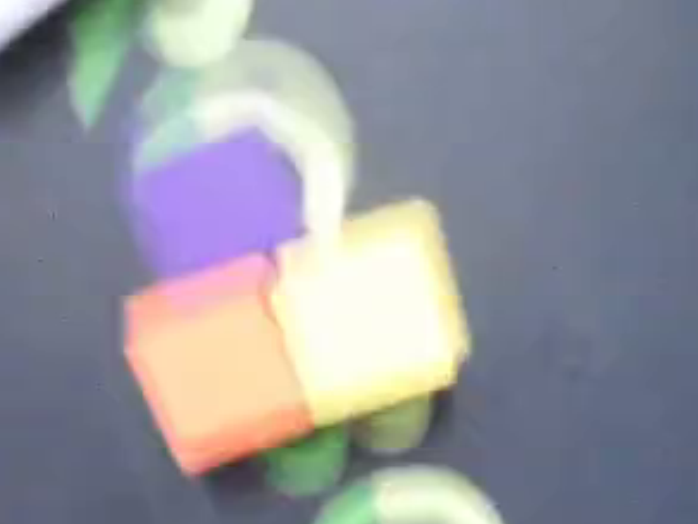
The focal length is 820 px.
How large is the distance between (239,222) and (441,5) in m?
0.05

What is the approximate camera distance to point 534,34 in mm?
144

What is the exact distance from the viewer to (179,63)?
5.68 inches

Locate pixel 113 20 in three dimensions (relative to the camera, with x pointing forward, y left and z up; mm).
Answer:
(144, 40, 40)

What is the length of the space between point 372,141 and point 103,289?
0.06 metres

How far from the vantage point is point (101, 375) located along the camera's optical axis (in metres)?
0.15

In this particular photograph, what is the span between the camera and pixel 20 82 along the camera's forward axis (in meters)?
0.14

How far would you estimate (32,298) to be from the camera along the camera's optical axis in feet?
0.49

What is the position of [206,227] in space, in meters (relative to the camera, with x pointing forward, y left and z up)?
(0.147, 0.025, 0.006)

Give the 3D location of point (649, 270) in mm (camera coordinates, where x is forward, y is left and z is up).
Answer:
(148, -51, -2)

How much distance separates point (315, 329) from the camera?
0.13 metres

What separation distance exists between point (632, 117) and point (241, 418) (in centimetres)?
8.1

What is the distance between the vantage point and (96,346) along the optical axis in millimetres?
151

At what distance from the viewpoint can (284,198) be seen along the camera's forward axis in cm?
14.6

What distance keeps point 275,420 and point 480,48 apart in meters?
0.07

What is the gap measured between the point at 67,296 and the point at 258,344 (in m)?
0.05

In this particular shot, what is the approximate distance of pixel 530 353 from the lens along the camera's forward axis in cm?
14.9
